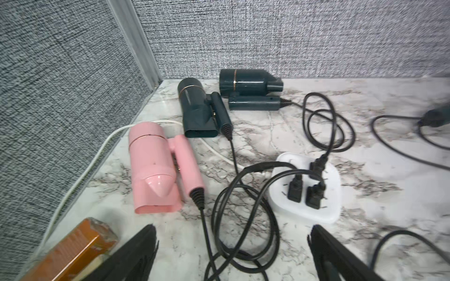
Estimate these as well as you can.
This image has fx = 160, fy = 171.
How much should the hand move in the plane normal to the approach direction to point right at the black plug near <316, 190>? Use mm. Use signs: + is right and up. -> 108, -50
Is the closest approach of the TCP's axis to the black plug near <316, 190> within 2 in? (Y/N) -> N
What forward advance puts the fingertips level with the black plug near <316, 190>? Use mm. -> 88
